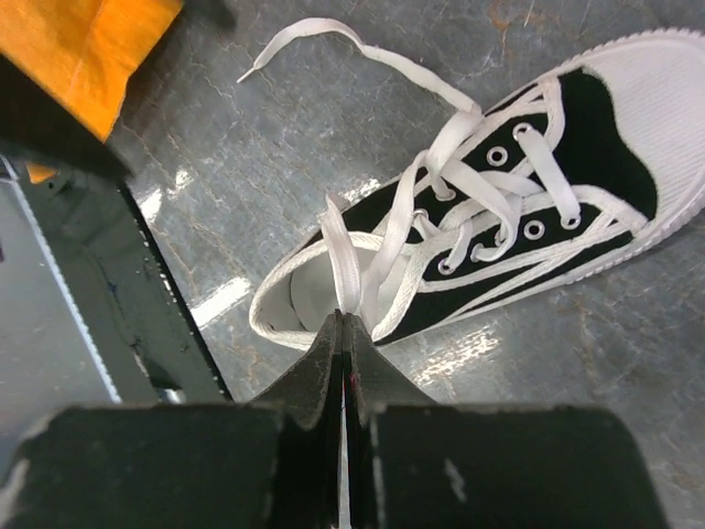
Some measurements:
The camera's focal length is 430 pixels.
<question>At what distance from the camera does the point at (550, 369) appear? Roughly is fine.</question>
<answer>roughly 0.24 m</answer>
<question>Give me the direct distance from the point at (642, 40) to the point at (112, 315). Roughly is fine.</question>
<answer>roughly 0.42 m</answer>
<question>What distance is the point at (112, 315) from the camera at? Roughly is fine.</question>
<answer>roughly 0.39 m</answer>
<question>Report the depth value at the point at (531, 18). Roughly is fine.</question>
<answer>roughly 0.23 m</answer>
<question>How far away from the viewer does the point at (109, 267) sit? Roughly is fine.</question>
<answer>roughly 0.38 m</answer>
<question>Can you tell how far the point at (642, 40) is from the camera? Roughly is fine.</question>
<answer>roughly 0.18 m</answer>
